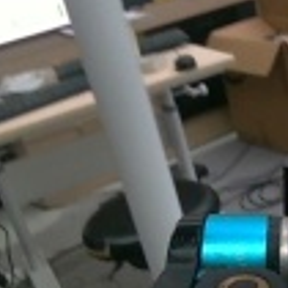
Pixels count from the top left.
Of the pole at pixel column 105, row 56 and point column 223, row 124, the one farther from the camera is point column 223, row 124.
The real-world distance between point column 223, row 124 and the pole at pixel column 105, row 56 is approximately 2.8 m.
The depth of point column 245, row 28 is 2.8 m.
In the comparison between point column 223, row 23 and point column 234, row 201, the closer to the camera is point column 234, row 201.
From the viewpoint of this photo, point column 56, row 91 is 1.8 m away.
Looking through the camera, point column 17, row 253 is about 2.4 m away.
